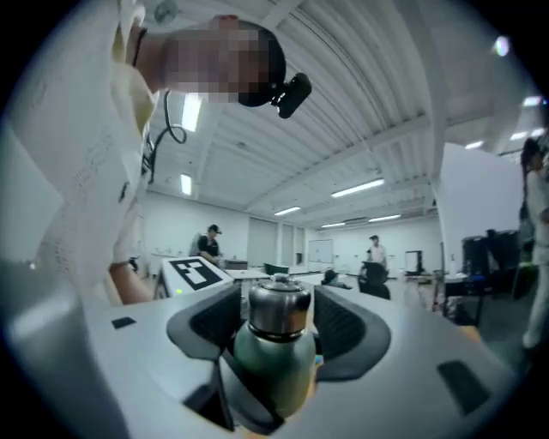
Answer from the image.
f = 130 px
Input: How far from the camera would you say the point at (369,273) is?
Output: 4.0 ft
Input: How far off is the point at (189,244) from whoever took this picture?
Output: 11.3 ft
Input: What distance is the point at (200,246) from the camera at?
Output: 6.8 ft
Input: Say how far the point at (200,246) is from the point at (369,273).
Output: 8.3 ft
